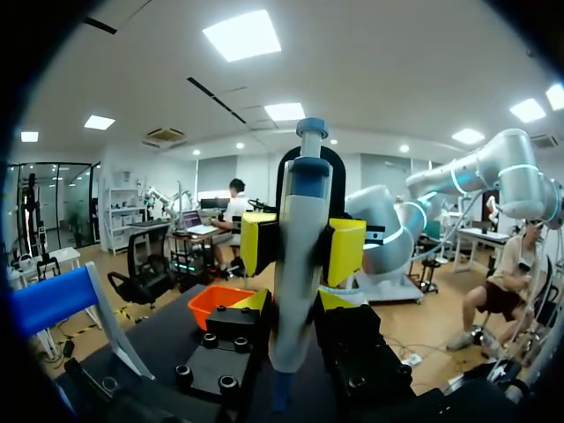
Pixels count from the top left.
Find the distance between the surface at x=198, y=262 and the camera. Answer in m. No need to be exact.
Roughly 2.41m.
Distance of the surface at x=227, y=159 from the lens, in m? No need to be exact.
Its depth is about 5.58m.
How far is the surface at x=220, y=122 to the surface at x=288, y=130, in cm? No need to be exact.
Approximately 140cm.
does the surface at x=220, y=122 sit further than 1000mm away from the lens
Yes.
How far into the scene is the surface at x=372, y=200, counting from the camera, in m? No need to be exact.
Approximately 0.30m.
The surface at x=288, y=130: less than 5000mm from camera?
Yes.
